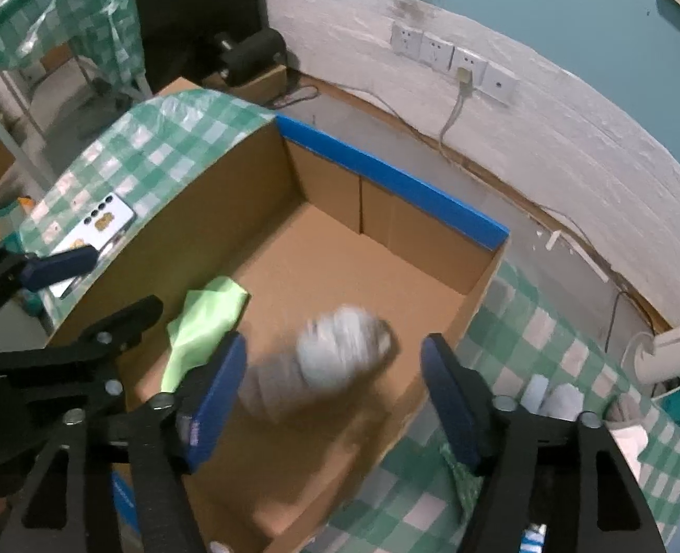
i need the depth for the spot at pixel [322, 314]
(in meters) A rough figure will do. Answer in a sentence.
The spot at pixel [322, 314] appears at a camera distance of 0.29 m.
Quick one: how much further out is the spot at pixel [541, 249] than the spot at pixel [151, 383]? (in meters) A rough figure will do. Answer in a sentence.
Subtracting the depth of the spot at pixel [151, 383] from that of the spot at pixel [541, 249] gives 0.47 m.
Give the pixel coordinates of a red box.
I can't tell, because I don't see any red box.
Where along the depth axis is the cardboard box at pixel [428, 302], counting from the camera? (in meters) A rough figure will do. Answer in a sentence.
The camera depth at the cardboard box at pixel [428, 302] is 0.29 m.
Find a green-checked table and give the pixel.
[413, 509]
